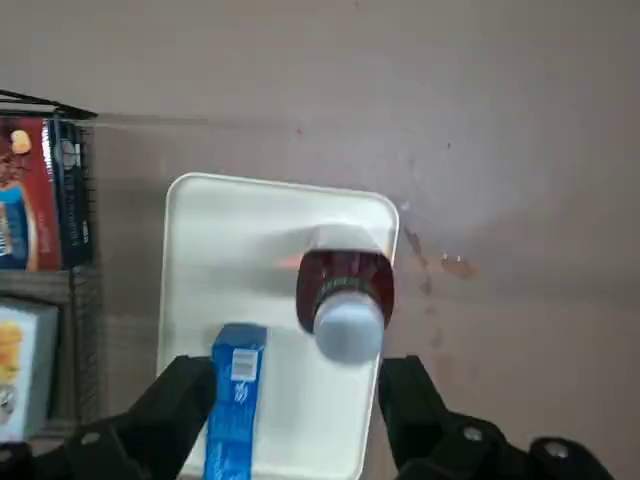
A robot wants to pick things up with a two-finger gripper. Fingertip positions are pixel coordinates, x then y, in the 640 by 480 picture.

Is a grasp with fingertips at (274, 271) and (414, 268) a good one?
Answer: No

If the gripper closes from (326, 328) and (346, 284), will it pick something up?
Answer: No

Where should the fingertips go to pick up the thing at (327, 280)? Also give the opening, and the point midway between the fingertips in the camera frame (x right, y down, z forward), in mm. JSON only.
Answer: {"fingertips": [[305, 362], [404, 274]], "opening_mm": 85, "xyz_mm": [20, 48, 245]}

